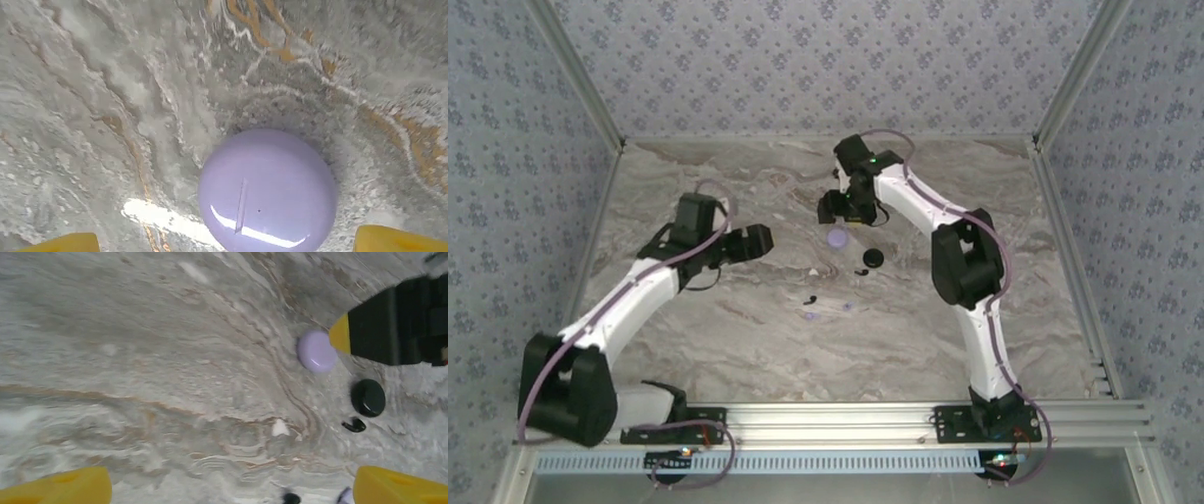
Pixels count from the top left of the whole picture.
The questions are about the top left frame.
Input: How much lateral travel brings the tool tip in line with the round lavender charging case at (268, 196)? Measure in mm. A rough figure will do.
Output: 15 mm right
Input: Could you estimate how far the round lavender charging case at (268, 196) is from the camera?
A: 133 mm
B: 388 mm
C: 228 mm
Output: A: 133 mm
